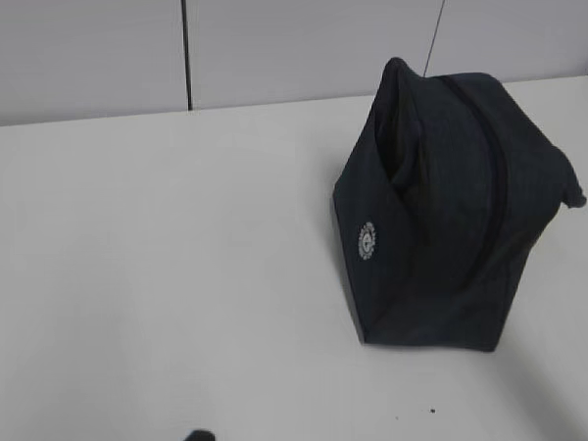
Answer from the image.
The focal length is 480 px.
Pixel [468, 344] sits 37.0 cm from the camera.
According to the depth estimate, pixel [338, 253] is 42.1 cm from the camera.
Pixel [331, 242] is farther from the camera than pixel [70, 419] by 10.9 cm.
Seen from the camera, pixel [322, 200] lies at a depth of 46.2 cm.
